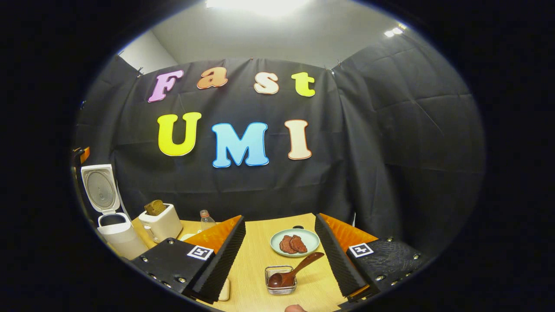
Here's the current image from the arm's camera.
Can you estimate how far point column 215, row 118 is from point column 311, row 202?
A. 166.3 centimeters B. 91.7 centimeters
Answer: B
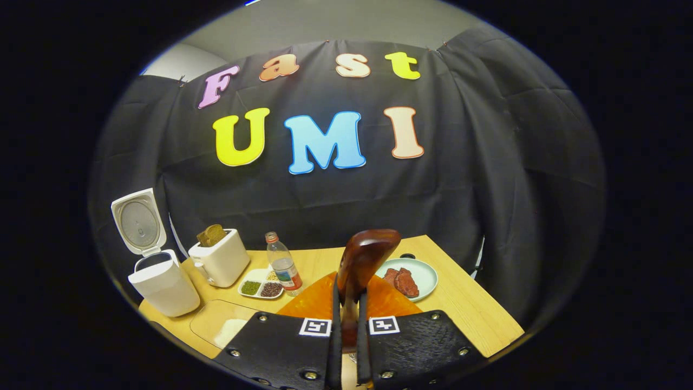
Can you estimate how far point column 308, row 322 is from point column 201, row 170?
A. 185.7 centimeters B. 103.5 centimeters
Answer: B
